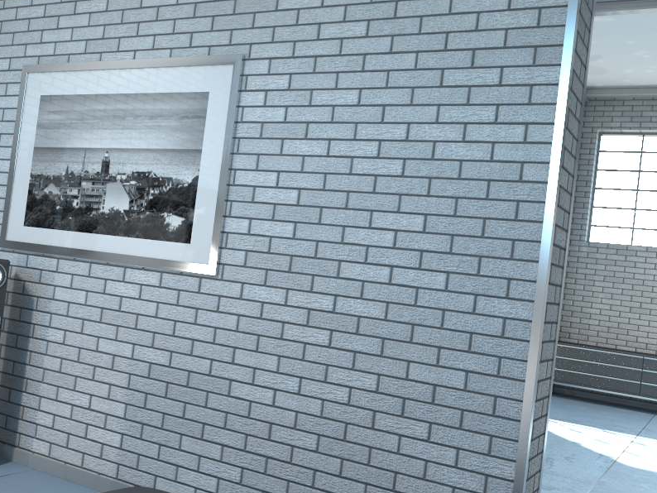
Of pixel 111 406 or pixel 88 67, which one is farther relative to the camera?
pixel 88 67

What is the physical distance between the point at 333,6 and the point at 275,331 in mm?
1412

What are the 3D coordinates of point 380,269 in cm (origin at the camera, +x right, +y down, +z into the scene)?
(21, 9, 293)

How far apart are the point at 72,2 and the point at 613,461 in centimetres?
494

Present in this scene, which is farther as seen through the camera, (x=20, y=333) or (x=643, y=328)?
(x=643, y=328)

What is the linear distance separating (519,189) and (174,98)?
1732 millimetres

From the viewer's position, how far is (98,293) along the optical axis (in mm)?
3668

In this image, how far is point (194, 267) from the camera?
11.0 feet

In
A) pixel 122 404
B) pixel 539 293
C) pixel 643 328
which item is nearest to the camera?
pixel 539 293

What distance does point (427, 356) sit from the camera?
2797 millimetres

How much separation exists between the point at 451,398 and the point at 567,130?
1082 mm

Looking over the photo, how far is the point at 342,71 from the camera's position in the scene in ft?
10.2

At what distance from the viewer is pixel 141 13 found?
3697 millimetres

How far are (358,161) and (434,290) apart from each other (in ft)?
2.06

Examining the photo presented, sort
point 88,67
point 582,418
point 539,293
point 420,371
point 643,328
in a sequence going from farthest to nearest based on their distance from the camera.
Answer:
point 643,328
point 582,418
point 88,67
point 420,371
point 539,293

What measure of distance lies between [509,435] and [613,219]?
773 cm

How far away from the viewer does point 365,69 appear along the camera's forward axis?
120 inches

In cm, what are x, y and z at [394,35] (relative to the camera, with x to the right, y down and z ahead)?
(27, -86, 300)

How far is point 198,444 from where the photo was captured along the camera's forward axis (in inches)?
129

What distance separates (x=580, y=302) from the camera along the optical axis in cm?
953

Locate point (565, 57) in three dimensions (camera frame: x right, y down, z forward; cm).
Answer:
(85, -68, 265)

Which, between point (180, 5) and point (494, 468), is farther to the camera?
point (180, 5)

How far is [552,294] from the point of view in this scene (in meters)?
2.73
